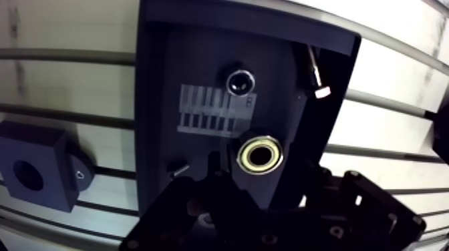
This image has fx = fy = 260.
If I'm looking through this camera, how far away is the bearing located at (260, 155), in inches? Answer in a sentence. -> From the lens, the bearing located at (260, 155) is about 7.1 in away.
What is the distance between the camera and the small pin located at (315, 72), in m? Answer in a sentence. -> Measured from the camera, the small pin located at (315, 72) is 0.150 m away.
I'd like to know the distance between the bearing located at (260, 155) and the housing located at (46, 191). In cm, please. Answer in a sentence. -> distance from the bearing located at (260, 155) to the housing located at (46, 191) is roughly 18.5 cm
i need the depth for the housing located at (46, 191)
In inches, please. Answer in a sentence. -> The housing located at (46, 191) is at a depth of 7.3 in.
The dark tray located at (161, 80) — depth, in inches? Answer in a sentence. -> The camera is separated from the dark tray located at (161, 80) by 6.3 in.
